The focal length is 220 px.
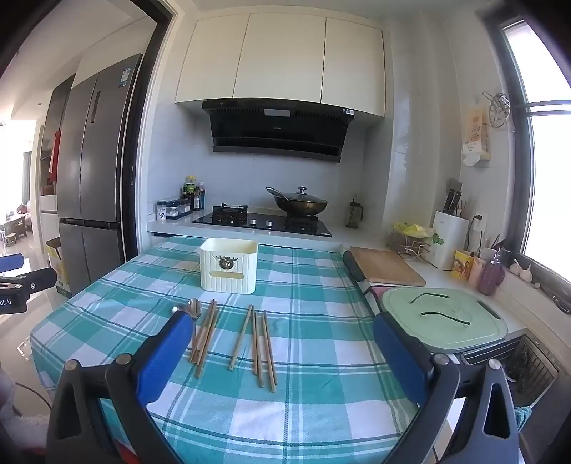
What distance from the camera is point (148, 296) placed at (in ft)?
1.692

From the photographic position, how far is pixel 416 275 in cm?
64.9

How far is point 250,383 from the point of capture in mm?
321

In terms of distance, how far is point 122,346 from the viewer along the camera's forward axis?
0.325m

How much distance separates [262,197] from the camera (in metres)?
1.547

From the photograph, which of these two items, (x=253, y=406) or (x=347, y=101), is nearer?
(x=253, y=406)

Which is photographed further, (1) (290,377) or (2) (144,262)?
(2) (144,262)

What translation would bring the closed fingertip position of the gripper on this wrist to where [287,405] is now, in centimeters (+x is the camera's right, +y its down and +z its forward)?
(0.9, 21.5, 15.4)

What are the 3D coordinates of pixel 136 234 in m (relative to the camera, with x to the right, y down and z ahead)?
(-0.771, -0.068, 0.984)

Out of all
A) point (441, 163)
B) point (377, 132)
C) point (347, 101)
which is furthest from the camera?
point (377, 132)

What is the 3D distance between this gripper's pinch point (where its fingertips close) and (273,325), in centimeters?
39.2

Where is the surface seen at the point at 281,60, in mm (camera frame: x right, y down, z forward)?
(-2, -1079, 928)

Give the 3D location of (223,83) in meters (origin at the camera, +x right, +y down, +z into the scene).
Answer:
(-0.339, -0.950, 0.979)

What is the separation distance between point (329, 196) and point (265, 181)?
1.549ft

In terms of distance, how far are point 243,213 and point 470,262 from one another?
1.244 m

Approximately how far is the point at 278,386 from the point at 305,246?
0.758m

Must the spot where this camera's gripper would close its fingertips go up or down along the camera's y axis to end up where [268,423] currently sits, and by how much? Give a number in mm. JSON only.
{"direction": "down", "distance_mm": 222}

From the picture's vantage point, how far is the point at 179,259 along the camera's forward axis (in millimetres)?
783

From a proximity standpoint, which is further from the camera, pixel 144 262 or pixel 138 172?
pixel 138 172

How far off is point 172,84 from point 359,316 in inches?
58.31

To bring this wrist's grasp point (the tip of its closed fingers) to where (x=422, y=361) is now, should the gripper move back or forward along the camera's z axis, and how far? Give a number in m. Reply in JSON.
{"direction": "back", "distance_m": 0.064}

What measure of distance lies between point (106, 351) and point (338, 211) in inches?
60.63

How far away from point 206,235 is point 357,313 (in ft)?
2.592

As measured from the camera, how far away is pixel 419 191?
0.977m

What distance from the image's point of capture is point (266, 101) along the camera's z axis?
3.356 feet

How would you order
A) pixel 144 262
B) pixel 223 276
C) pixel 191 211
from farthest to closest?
pixel 191 211, pixel 144 262, pixel 223 276

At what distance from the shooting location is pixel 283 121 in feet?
3.954
